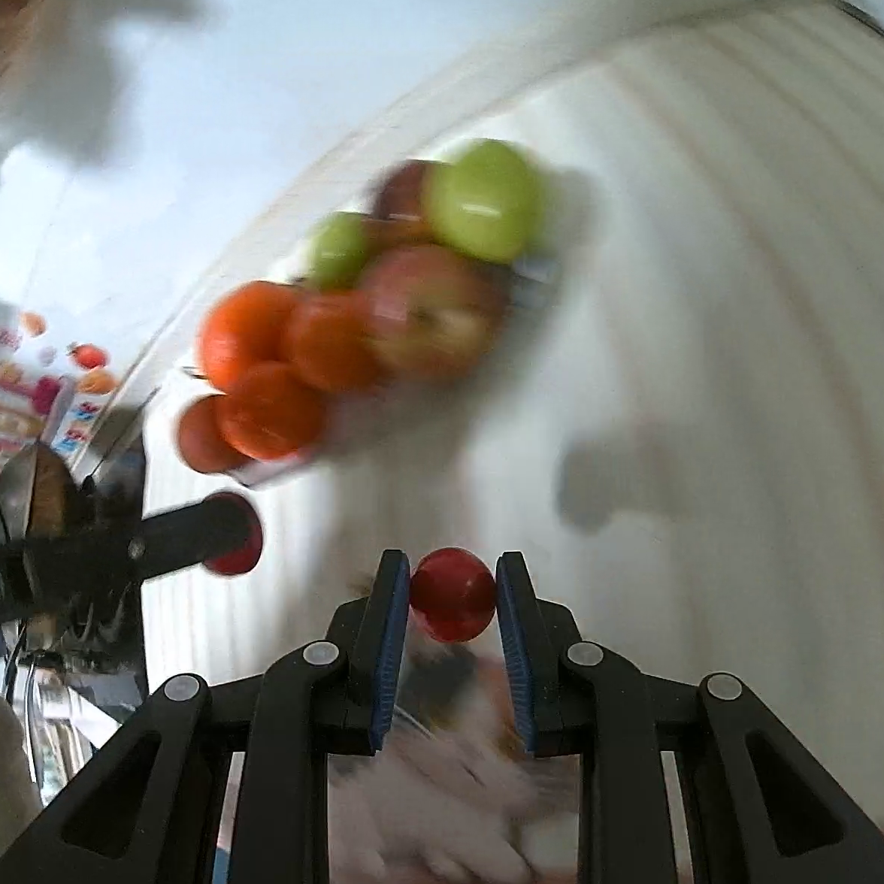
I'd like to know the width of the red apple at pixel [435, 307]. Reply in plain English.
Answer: The width of the red apple at pixel [435, 307] is 5.6 centimeters.
